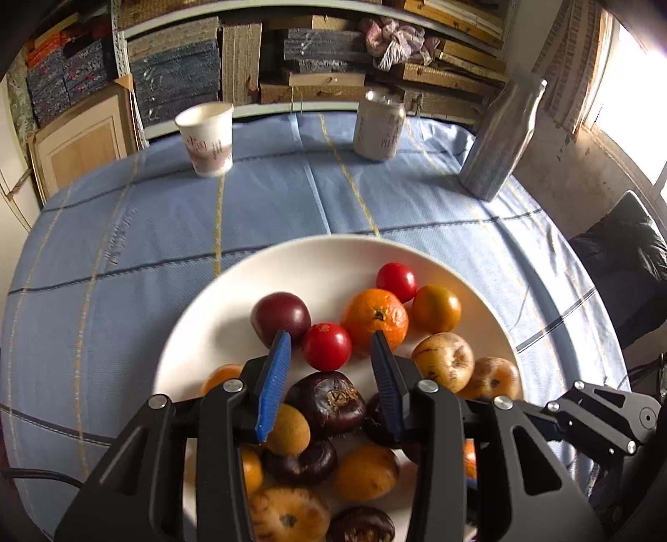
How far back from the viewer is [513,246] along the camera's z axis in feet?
0.880

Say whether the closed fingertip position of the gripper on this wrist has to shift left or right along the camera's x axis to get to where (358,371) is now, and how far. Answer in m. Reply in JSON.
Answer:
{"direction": "right", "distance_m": 0.020}

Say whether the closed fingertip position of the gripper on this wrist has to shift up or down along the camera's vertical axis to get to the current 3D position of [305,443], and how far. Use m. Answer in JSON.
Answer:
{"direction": "down", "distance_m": 0.049}

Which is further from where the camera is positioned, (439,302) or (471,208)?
(471,208)

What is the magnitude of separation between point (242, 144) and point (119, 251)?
0.740 feet

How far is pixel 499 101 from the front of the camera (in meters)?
0.217

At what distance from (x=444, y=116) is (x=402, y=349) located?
1395 millimetres

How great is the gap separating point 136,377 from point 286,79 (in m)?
1.194

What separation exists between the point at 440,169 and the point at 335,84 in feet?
2.947

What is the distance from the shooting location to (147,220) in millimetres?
236

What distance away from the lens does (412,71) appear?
2.664 feet

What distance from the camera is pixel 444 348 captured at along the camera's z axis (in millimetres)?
143

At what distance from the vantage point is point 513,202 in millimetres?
327

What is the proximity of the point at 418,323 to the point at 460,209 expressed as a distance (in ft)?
0.663

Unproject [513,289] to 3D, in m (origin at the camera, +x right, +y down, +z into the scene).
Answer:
(0.206, 0.017, 0.234)

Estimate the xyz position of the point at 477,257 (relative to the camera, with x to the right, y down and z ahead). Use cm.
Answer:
(16.4, -2.0, 25.2)

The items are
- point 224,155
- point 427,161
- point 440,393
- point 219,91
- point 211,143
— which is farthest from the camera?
point 219,91

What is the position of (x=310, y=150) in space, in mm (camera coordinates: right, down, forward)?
(-27, -176, 333)

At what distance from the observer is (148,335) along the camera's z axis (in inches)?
6.63

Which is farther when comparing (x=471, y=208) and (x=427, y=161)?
(x=427, y=161)

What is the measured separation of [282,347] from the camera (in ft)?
0.345

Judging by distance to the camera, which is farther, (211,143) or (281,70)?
(281,70)

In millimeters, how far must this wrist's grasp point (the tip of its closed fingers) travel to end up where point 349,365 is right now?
51

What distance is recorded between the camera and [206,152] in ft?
0.827

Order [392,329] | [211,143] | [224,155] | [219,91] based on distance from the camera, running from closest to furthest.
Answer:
[392,329] < [211,143] < [224,155] < [219,91]

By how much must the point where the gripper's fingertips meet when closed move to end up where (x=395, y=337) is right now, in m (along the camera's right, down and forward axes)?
(0.041, 0.004, 0.022)

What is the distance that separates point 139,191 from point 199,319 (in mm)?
250
